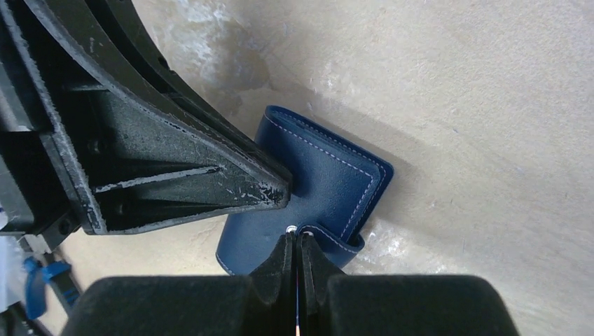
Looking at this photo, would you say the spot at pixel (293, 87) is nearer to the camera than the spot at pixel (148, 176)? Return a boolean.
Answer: false
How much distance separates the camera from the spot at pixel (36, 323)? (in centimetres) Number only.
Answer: 41.2
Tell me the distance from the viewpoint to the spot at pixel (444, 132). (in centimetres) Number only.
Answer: 14.3
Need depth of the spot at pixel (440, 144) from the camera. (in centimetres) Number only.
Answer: 14.5
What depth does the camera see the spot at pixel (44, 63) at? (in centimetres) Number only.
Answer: 9.8
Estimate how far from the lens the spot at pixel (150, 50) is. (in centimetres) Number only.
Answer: 13.2
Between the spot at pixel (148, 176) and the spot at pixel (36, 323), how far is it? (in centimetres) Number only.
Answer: 46.4
